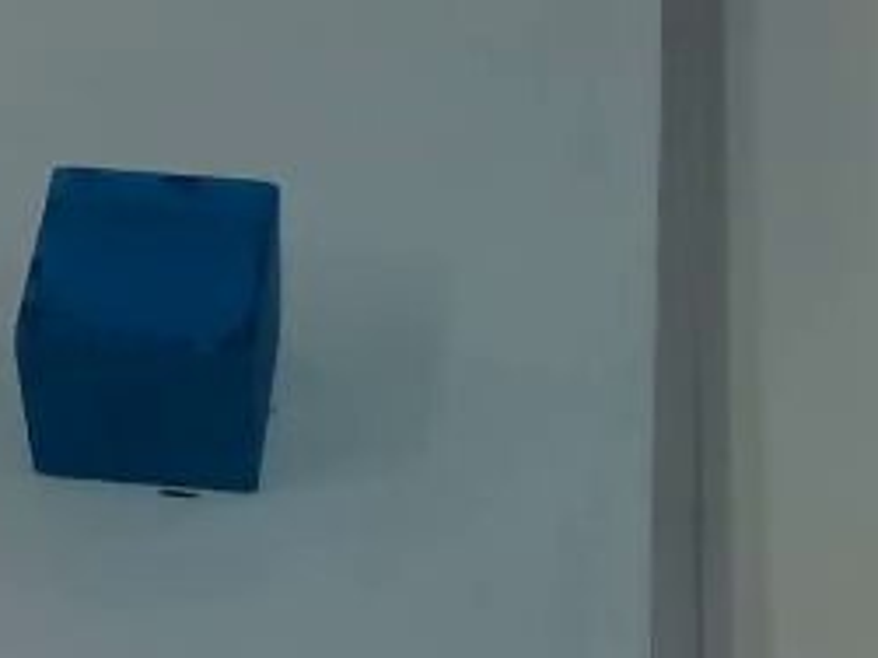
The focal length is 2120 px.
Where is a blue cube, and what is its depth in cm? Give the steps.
Position in the image: (152, 302)
Edge pixels: (137, 482), (159, 175)
Size in the image = sqrt((159 - 137)^2 + (482 - 175)^2) = 308 px
Physical size: about 6.6 cm
Distance = focal length * physical size / size in the image = 2120 * 6.6 / 308 = 45.4 cm
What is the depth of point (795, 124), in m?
0.547
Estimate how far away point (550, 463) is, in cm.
47.0
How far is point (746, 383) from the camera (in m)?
0.491
